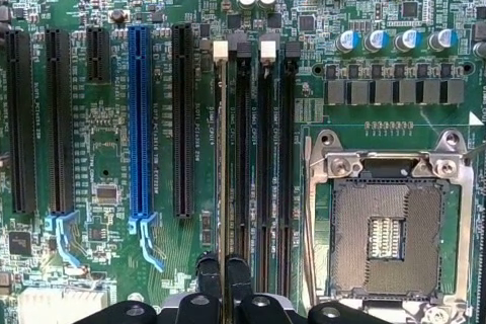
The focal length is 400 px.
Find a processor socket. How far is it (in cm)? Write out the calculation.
Pixel: (389, 238)
Endpoints: (303, 228), (472, 228)
Span in pixels = 472 − 303 = 169 px
True span ≈ 7.8 cm
Depth = focal length × true span ÷ span in pixels = 400 × 7.8 ÷ 169 = 18.5 cm
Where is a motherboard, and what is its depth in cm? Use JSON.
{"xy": [106, 157], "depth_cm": 20.1}
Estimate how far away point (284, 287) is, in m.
0.19
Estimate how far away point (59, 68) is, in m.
0.19
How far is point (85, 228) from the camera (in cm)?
20.4
